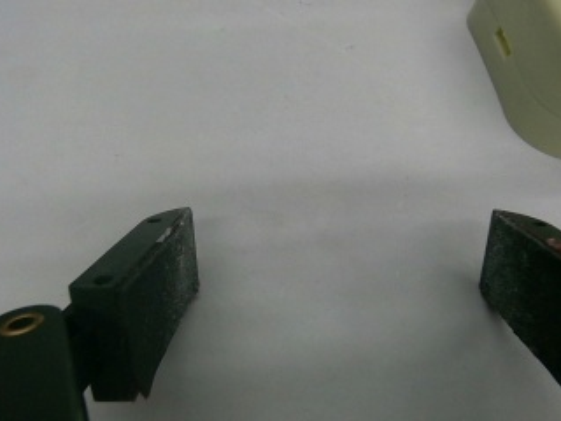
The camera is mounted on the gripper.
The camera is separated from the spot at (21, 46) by 15 cm.
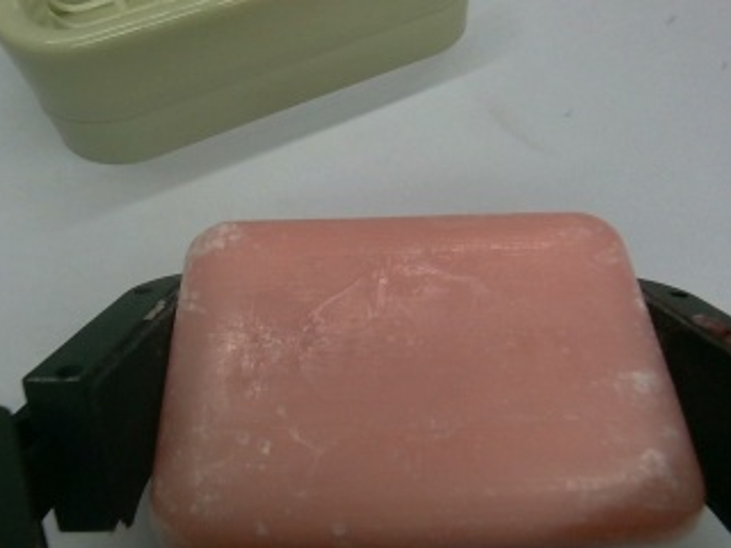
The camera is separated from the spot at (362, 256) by 8 cm.
